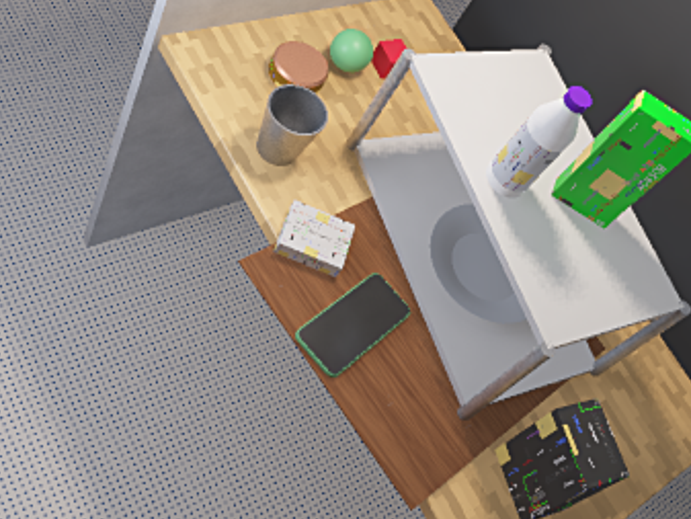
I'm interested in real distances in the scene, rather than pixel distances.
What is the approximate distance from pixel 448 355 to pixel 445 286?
96 millimetres

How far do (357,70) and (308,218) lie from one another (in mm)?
295

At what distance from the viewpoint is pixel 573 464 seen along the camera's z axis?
3.445 feet

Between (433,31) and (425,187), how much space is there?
346 millimetres

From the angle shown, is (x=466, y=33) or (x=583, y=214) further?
(x=466, y=33)

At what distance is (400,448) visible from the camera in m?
1.145

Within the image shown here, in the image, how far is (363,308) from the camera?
121.1 centimetres

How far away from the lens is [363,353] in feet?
3.882

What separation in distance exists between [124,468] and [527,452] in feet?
2.638

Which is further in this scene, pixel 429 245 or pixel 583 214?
pixel 429 245

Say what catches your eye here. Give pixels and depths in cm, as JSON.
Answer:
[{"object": "box", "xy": [314, 238], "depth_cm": 121.5}, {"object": "cup", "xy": [294, 115], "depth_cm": 128.2}, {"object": "bottle", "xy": [538, 144], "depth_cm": 102.8}]

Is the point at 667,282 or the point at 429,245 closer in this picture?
the point at 667,282

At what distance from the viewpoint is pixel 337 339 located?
46.31 inches

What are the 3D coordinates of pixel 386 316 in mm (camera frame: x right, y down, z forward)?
(55, 75, 1218)

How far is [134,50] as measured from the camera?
2.082m

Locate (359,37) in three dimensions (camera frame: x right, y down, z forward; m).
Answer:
(0.020, -0.335, 1.368)

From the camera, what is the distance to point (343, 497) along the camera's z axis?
1763 mm

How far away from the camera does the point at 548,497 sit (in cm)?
109.9
